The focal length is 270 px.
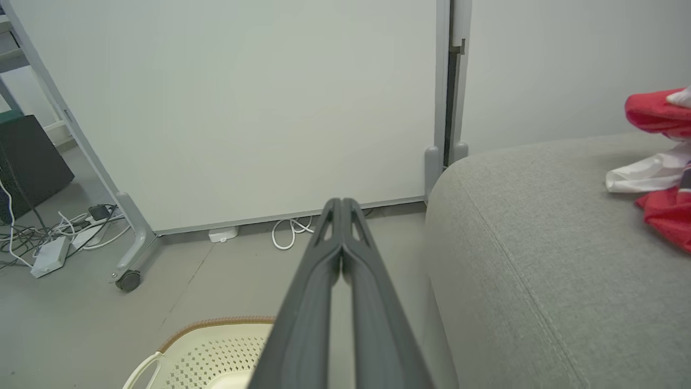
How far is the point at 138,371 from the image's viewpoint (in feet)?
1.27

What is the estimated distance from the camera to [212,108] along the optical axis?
2.216 feet

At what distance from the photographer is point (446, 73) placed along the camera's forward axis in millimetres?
641

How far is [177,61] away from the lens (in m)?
0.62

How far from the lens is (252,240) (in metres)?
0.89

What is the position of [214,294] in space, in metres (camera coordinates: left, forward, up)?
(0.356, 0.718, -0.282)

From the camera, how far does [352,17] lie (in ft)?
1.89

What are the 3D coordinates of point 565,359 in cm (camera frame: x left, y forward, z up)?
(-16.3, 18.4, -12.3)

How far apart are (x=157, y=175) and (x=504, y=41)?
0.99m

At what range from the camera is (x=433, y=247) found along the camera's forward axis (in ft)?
1.51

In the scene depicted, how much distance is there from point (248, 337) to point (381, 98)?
600mm

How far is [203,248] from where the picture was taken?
2.939 feet

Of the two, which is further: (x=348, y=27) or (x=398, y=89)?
(x=398, y=89)

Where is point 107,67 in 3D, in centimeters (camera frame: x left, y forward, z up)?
(57.9, 61.8, 30.6)

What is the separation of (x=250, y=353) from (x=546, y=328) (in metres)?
0.48

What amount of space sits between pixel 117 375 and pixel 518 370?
787 millimetres

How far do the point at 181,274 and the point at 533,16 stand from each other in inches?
45.36

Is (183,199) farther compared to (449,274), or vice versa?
(183,199)

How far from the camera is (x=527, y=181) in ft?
1.10

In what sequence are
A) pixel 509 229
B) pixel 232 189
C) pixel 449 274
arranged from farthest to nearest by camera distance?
1. pixel 232 189
2. pixel 449 274
3. pixel 509 229

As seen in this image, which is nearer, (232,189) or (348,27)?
(348,27)

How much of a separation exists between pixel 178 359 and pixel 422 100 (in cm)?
75.6

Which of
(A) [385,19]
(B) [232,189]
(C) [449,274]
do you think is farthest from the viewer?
(B) [232,189]
